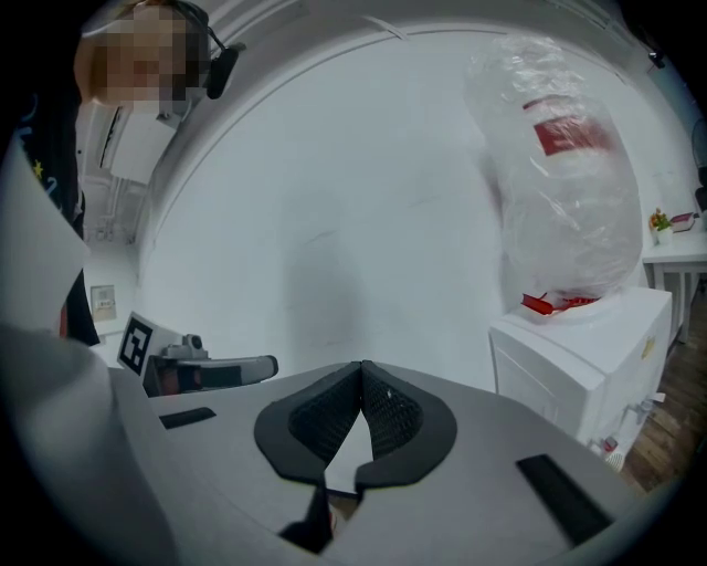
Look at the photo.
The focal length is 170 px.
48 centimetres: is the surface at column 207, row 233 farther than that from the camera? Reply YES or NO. YES
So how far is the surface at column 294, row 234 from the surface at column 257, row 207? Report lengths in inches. 8.7
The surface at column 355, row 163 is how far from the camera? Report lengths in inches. 16.7
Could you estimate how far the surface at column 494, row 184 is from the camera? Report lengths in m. 0.316
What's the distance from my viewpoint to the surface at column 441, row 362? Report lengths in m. 0.368
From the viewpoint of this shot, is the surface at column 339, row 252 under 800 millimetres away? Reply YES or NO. YES
